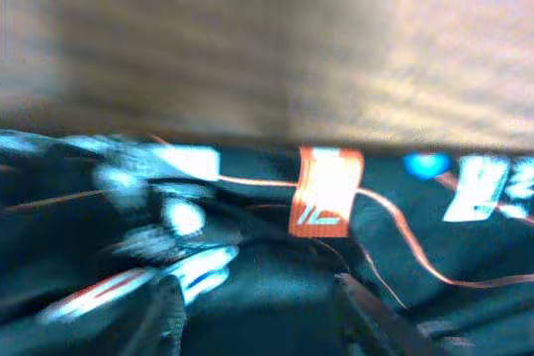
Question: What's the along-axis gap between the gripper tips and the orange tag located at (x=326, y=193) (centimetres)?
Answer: The orange tag located at (x=326, y=193) is 4.7 centimetres ahead.

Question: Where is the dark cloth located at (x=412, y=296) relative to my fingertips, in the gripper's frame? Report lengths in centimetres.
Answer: In the end effector's own frame, reaching the dark cloth located at (x=412, y=296) takes a move of 8.1 centimetres to the right, 5.4 centimetres down and 5.0 centimetres forward.

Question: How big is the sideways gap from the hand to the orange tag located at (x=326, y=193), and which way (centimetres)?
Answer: It's 3.0 centimetres to the right.

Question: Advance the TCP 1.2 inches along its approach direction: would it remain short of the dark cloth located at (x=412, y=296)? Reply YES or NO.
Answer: YES

